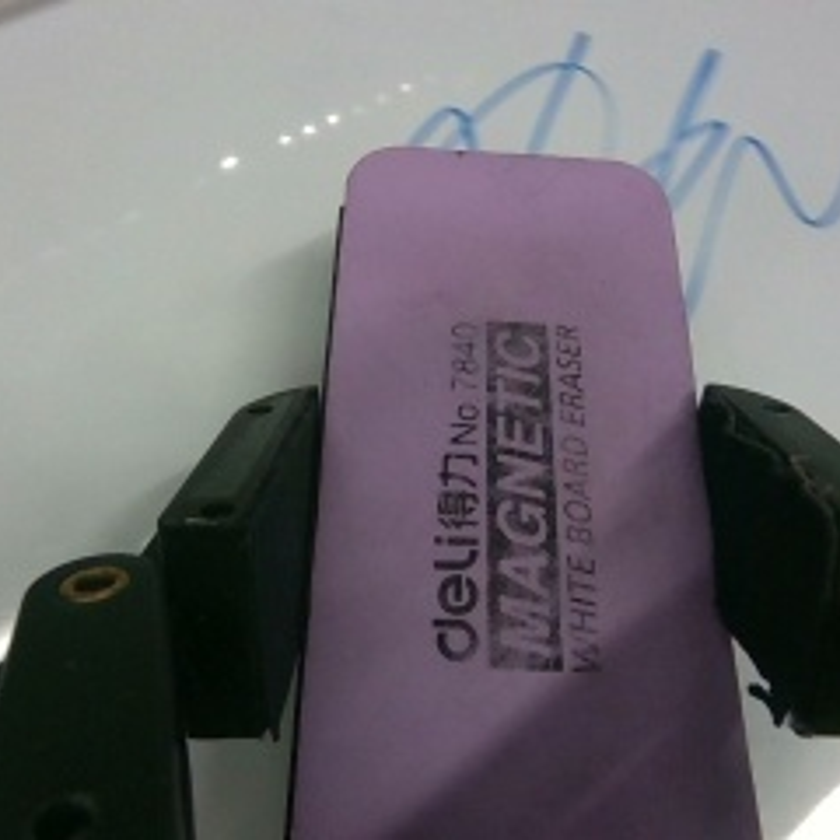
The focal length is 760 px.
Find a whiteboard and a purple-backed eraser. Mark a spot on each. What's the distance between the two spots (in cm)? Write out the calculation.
Whiteboard: at (19, 225), depth: about 14.2 cm
Purple-backed eraser: at (523, 705), depth: about 7.7 cm
Gap across the image: about 10.9 cm
Depth gap = 14.2 - 7.7 = 6.5 cm
Total distance = sqrt(gap across the image^2 + depth gap^2) = sqrt(10.9^2 + 6.5^2) = 12.7 cm
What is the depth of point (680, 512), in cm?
8.6
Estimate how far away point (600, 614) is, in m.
0.081
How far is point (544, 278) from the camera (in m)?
0.097
